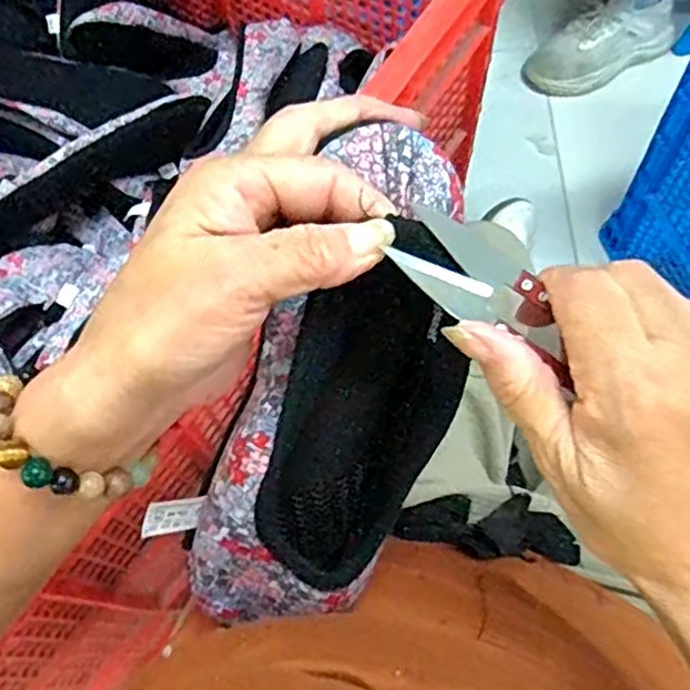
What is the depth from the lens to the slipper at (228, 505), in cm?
29.1
